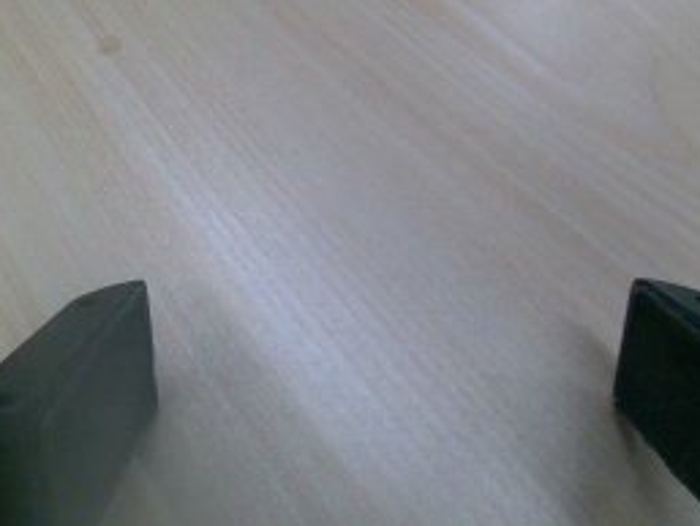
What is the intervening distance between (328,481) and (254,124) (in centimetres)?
7.9

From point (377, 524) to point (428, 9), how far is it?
124 millimetres

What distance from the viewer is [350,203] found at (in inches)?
4.87

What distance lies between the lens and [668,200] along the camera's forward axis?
0.125 metres

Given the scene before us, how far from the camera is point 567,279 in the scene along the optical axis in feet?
0.378

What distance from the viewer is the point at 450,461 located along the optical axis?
3.85 inches

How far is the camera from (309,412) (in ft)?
0.334

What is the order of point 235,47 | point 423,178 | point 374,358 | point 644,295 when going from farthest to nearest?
point 235,47
point 423,178
point 374,358
point 644,295

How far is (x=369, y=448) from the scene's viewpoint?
0.099m

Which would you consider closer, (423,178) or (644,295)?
(644,295)

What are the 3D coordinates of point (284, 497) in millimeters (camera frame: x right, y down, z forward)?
(-11, 38, 95)

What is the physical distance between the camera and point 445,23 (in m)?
0.152

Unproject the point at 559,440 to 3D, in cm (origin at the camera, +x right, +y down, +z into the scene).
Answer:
(3.5, 3.0, 10.0)

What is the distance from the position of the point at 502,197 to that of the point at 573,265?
0.020m

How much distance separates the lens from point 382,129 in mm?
134

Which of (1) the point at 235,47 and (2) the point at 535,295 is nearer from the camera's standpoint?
(2) the point at 535,295

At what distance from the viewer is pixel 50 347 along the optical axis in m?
0.070

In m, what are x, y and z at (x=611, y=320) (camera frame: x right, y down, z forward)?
(0.048, 0.011, 0.111)

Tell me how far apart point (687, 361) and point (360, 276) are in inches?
2.27

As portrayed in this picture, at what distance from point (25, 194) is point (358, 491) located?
3.64 inches

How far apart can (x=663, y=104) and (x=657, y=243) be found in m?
0.039

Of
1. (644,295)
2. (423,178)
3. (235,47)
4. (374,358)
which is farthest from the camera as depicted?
(235,47)
